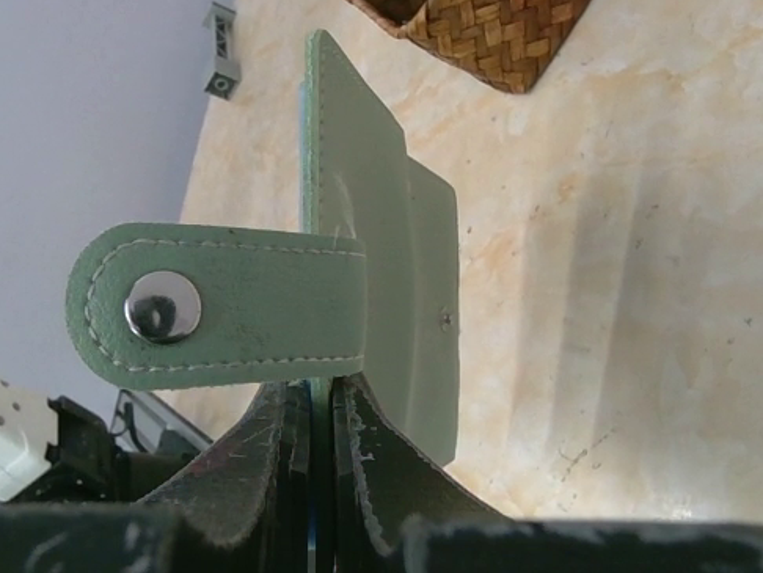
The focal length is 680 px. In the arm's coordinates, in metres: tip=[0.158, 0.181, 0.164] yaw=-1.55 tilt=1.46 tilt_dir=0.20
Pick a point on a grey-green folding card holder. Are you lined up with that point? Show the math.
Grey-green folding card holder: at (322, 302)
Spot straight below the gripper: (723, 463)
Offset right in the picture ~ 0.033 m, after correcting for the viewing angle (in raw pixels, the point is left of the landing spot)
Offset up in the picture ~ -0.003 m
Picture right, in the arm's axes = (cos(yaw), sin(yaw)) = (cos(-1.55), sin(-1.55)) = (0.021, -1.000)
Picture up, in the arm's axes = (-sin(yaw), cos(yaw)) = (1.000, 0.021)
Move = offset right * picture right + offset up * picture up = 0.033 * (0.021, -1.000) + (-0.003) * (1.000, 0.021) = (-0.002, -0.033) m
New position = tip + move = (0.158, 0.181) + (-0.002, -0.033) = (0.156, 0.148) m
Distance to move = sqrt((-0.002)**2 + (-0.033)**2) = 0.033 m
Lined up (within 0.02 m)? 0.033 >= 0.02, so no
